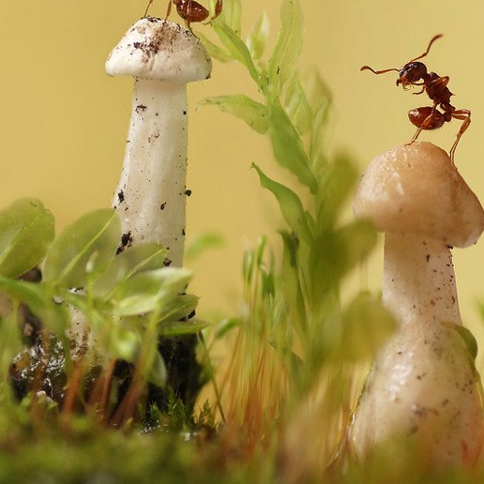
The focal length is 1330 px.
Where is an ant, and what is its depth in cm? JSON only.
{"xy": [432, 94], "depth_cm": 7.3}
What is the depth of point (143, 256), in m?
0.070
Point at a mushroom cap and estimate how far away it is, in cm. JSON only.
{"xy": [419, 196], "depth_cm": 6.6}
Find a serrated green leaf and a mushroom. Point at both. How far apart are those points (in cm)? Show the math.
Serrated green leaf: at (286, 43), depth ≈ 7.6 cm
Mushroom: at (421, 309), depth ≈ 6.8 cm
Gap in the image plane ≈ 1.6 cm
Depth gap = 7.6 - 6.8 = 0.8 cm
Distance = sqrt(gap in the image plane^2 + depth gap^2) = sqrt(1.6^2 + 0.8^2) = 1.8 cm
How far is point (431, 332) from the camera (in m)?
0.067
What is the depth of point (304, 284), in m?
0.069
